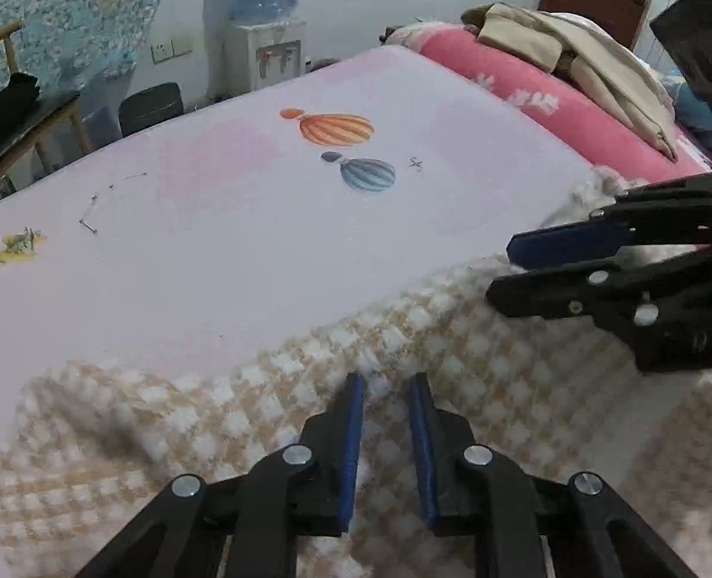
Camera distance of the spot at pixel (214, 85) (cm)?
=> ~127.5 cm.
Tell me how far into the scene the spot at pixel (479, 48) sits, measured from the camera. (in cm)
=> ~36.1 cm.
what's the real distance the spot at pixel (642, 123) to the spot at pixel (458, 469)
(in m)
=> ~0.442 m.
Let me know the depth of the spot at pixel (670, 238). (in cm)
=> ~11.1 cm.
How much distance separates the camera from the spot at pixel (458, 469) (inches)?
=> ~2.9 in.
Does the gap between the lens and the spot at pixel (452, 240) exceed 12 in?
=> No.
